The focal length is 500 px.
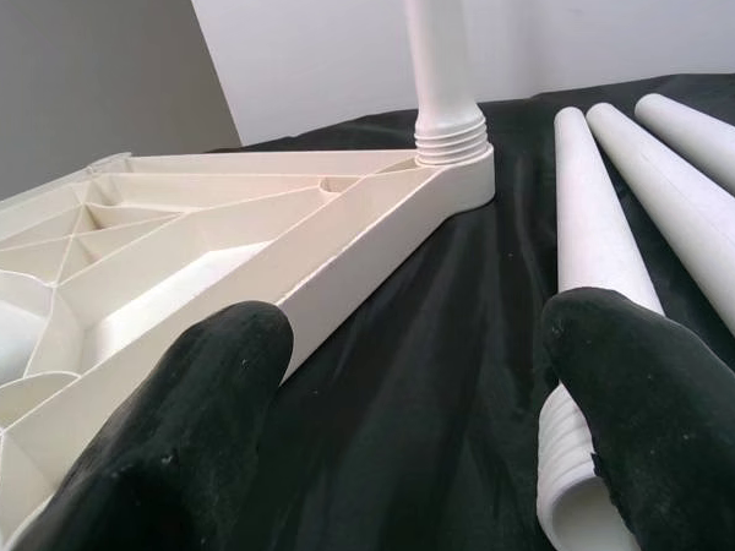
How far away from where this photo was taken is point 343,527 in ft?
0.410

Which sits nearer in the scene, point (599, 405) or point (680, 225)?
point (599, 405)

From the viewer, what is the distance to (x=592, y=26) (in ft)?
1.571

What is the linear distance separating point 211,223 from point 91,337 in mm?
89

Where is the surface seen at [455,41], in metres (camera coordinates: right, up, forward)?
(0.044, 0.118, 0.247)

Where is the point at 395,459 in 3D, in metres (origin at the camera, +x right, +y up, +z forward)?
(0.008, -0.052, 0.140)

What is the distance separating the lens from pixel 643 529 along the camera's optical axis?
0.218 ft

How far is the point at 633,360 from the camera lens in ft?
0.233

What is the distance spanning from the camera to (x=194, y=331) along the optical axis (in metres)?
0.079

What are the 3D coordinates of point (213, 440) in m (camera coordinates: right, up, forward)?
(-0.020, -0.022, 0.066)

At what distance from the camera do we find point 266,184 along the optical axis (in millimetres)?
329

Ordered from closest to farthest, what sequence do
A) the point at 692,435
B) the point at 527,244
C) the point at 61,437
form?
the point at 692,435, the point at 61,437, the point at 527,244

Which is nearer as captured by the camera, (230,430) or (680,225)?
(230,430)

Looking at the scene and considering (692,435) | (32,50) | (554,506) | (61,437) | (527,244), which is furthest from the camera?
(32,50)

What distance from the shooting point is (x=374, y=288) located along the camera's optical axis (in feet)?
0.727

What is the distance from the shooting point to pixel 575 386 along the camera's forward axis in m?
0.086

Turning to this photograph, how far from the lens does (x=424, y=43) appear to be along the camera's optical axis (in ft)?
0.810

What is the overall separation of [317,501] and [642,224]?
0.179m

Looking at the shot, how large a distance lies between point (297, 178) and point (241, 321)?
0.246 metres

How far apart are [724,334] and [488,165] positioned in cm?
15.0

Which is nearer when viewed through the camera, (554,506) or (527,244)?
(554,506)

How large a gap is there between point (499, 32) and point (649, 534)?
0.540 metres

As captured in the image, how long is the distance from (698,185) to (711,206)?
0.020 meters
